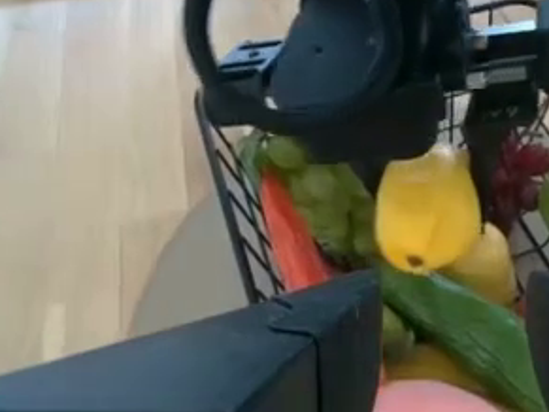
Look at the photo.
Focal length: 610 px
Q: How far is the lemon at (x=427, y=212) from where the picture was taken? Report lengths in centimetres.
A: 27cm
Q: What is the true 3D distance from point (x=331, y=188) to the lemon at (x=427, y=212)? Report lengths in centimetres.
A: 9cm
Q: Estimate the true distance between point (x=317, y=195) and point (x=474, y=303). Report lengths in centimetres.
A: 11cm
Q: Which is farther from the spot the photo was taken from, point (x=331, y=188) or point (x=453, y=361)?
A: point (x=331, y=188)
